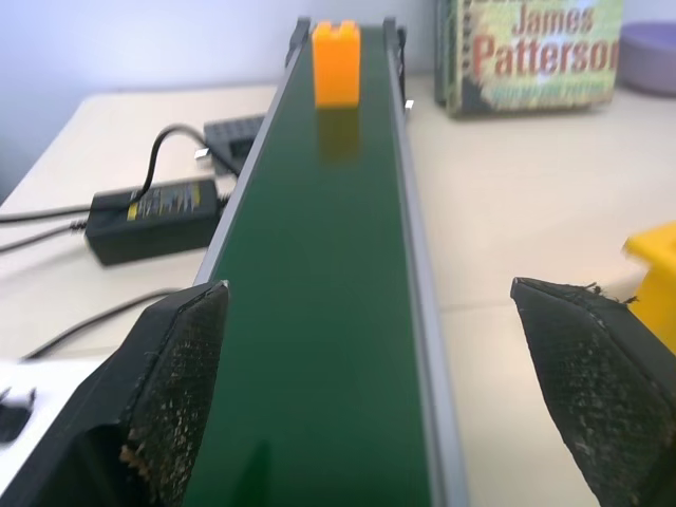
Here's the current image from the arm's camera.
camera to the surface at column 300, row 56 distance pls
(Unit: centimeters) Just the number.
42.4

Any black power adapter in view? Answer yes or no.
Yes.

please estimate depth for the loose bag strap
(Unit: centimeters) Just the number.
Can't see any loose bag strap.

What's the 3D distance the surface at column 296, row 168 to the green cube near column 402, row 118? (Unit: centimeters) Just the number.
No green cube in view.

